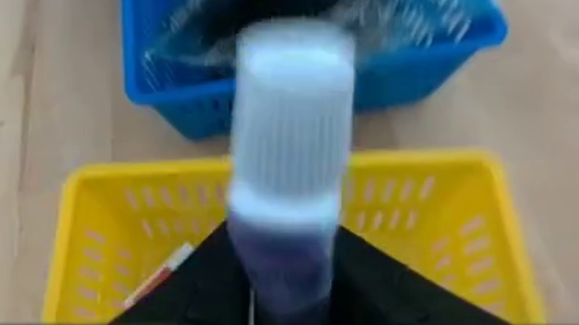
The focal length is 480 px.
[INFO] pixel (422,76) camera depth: 8.4 inches
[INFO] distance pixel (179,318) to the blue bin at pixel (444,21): 7.3 inches
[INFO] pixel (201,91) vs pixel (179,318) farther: pixel (201,91)
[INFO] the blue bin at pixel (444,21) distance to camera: 8.2 inches
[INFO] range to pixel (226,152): 9.1 inches
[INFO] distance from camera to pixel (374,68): 7.5 inches
